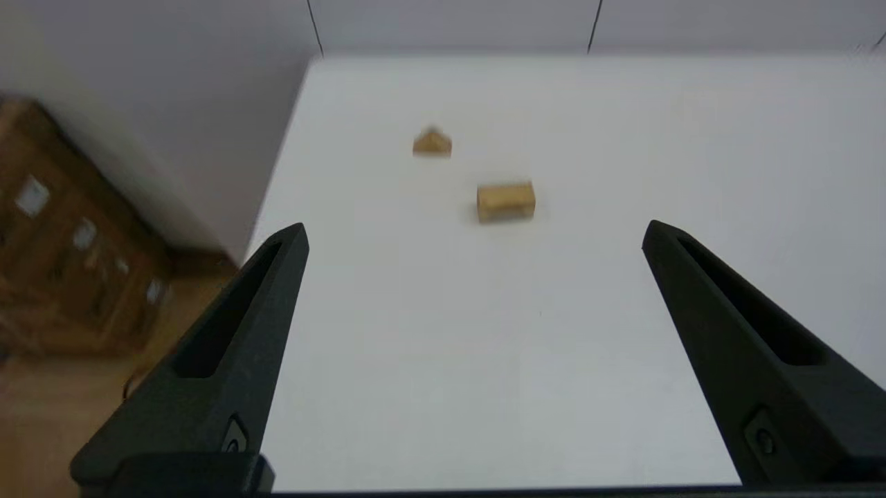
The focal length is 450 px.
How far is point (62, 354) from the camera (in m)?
1.193
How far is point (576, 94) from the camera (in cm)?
60.6
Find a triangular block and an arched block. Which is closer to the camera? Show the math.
Triangular block: pixel (432, 142), depth ≈ 54.5 cm
Arched block: pixel (505, 201), depth ≈ 47.4 cm
Comparison: 47.4 < 54.5
Answer: arched block
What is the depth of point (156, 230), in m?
1.214
